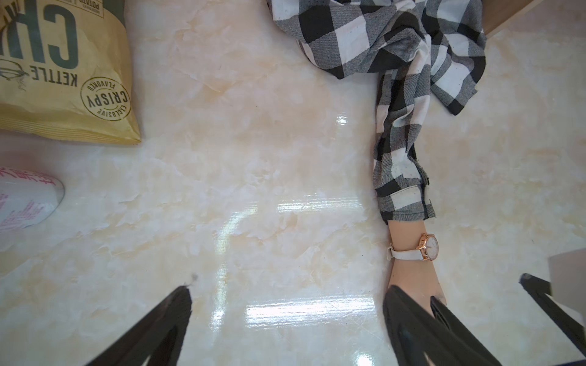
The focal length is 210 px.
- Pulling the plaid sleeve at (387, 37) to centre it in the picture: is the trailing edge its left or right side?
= right
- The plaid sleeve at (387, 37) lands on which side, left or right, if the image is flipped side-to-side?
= left
